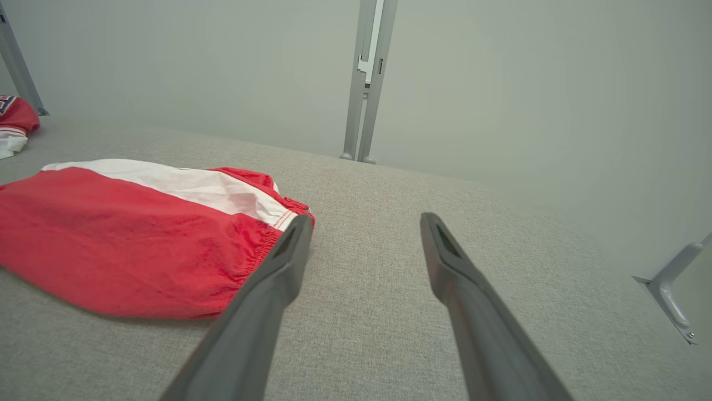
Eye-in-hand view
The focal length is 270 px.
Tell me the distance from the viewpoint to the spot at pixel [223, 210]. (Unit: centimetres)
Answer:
about 26 cm
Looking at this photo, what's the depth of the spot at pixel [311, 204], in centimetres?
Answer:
about 34 cm
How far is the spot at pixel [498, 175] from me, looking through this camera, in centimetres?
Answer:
about 80 cm
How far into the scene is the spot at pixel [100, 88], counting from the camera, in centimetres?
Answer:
about 77 cm
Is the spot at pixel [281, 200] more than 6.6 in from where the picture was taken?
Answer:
yes
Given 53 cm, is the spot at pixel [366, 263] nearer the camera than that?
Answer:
yes
